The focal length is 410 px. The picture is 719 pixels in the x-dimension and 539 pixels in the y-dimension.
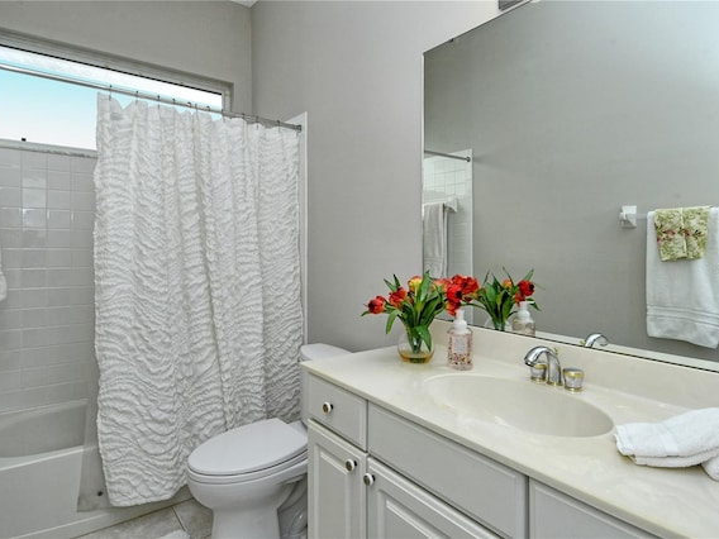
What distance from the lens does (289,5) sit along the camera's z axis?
2425 mm

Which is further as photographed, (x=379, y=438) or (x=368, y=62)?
(x=368, y=62)

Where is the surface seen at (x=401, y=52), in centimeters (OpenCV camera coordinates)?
(17, -89, 170)

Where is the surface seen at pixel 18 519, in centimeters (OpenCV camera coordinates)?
(-140, 102, 167)

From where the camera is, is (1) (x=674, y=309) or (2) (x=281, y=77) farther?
(2) (x=281, y=77)

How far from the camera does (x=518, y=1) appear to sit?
1.31 meters

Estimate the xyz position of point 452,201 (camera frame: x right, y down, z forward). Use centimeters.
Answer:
(34, -25, 154)

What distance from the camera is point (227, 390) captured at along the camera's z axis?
6.44 ft

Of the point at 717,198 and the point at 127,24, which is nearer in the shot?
the point at 717,198

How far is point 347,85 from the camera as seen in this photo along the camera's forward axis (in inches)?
77.9

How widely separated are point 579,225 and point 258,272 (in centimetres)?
142

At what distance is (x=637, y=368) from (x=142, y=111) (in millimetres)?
2002

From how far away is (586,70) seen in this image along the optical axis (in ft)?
3.87

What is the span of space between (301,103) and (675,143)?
1818mm

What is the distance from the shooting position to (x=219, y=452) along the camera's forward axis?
158 cm

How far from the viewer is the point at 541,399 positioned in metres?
1.09

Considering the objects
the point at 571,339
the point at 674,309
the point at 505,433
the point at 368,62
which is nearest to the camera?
the point at 505,433

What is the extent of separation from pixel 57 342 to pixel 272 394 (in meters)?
1.30

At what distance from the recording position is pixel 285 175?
7.32ft

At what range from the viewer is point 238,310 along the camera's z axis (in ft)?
6.56

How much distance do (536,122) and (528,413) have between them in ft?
2.86

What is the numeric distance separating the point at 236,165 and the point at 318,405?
126 centimetres

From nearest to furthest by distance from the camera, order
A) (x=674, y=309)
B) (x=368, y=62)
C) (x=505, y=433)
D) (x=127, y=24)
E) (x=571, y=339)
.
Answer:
(x=505, y=433)
(x=674, y=309)
(x=571, y=339)
(x=368, y=62)
(x=127, y=24)
